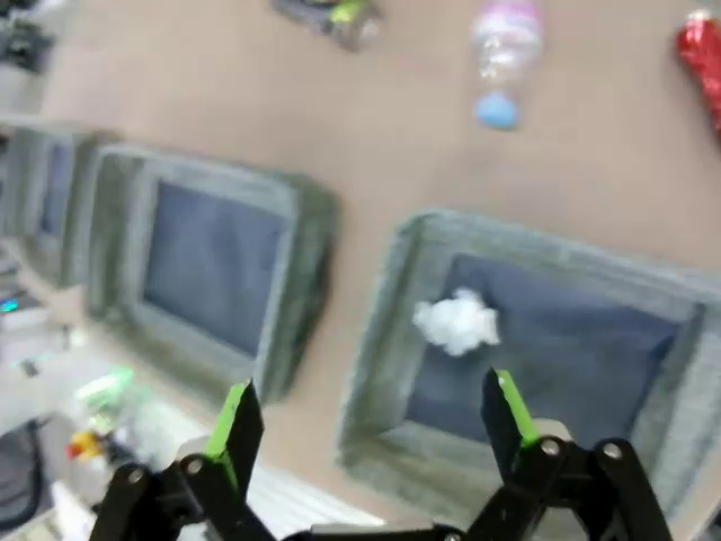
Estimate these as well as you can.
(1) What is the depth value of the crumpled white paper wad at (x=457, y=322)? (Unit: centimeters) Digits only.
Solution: 30.3
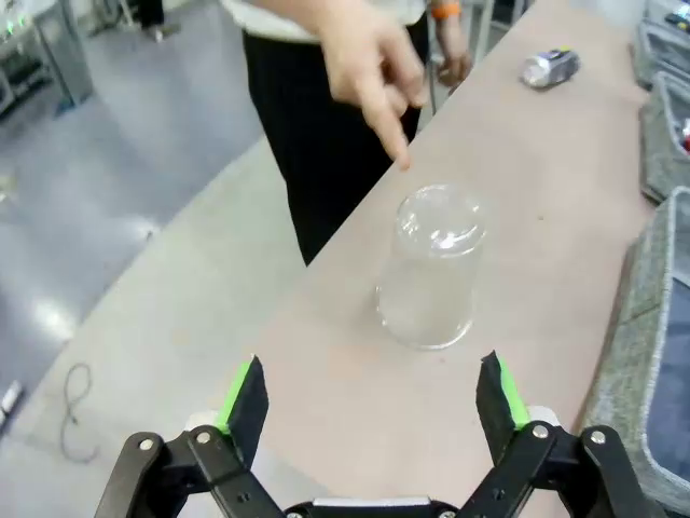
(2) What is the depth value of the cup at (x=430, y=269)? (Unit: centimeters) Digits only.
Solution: 24.7
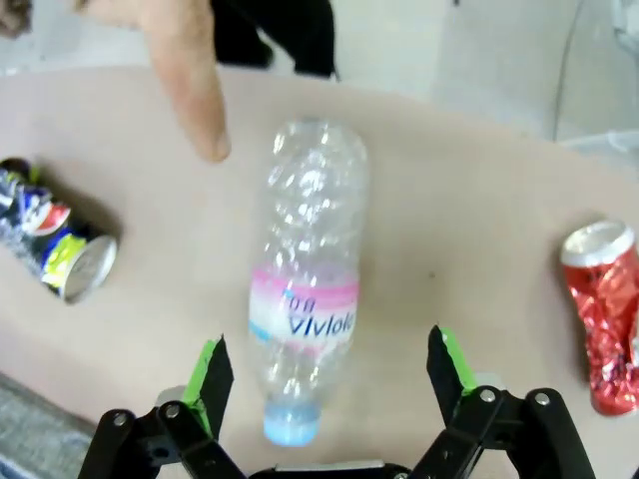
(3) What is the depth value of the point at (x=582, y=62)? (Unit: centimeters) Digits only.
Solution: 90.9
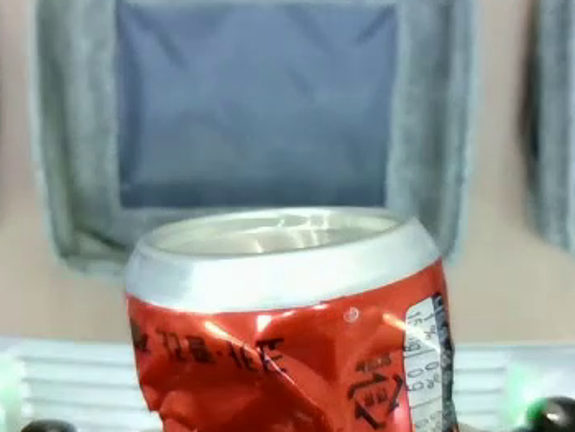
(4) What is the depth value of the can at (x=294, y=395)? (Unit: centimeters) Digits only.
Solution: 8.1
